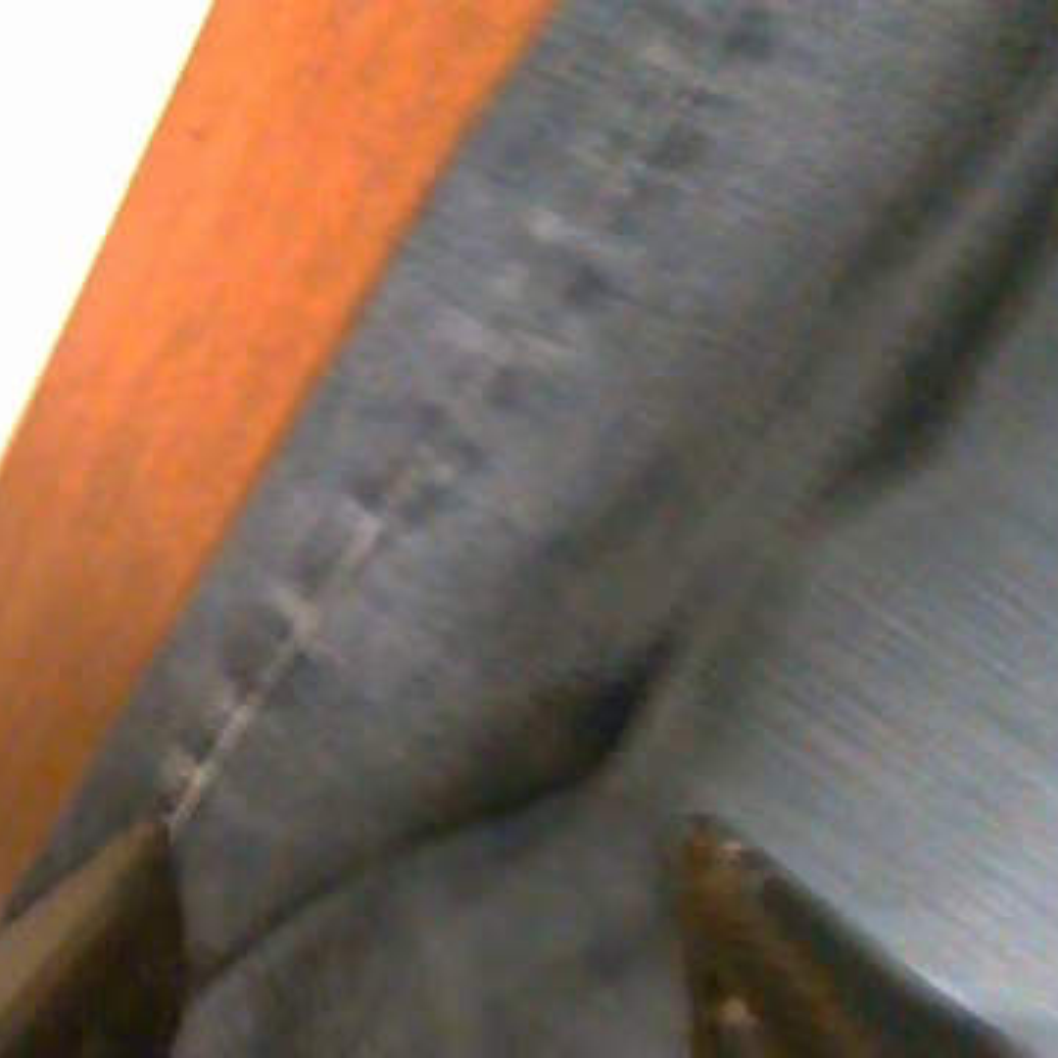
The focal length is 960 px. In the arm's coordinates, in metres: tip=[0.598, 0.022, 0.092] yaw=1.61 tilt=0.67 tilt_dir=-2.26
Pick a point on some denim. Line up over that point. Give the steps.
Denim: at (906, 442)
Going straight down, the gripper lands at: (693, 697)
Gap right in the image ≈ 0.035 m
Gap up in the image ≈ 0.047 m
Image right, in the arm's axes = (cos(yaw), sin(yaw)) = (cos(1.61), sin(1.61)) = (-0.039, 0.999)
Image up, in the arm's axes = (-sin(yaw), cos(yaw)) = (-0.999, -0.039)
Move = gap right × image right + gap up × image up = 0.035 × (-0.039, 0.999) + 0.047 × (-0.999, -0.039) = (-0.048, 0.033) m
Goal = tip + move = (0.598, 0.022) + (-0.048, 0.033) = (0.550, 0.055) m
Length of the move = √((-0.048)² + 0.033²) = 0.058 m
Lined up to begin with (within 0.02 m)? 0.058 ≥ 0.02, so no
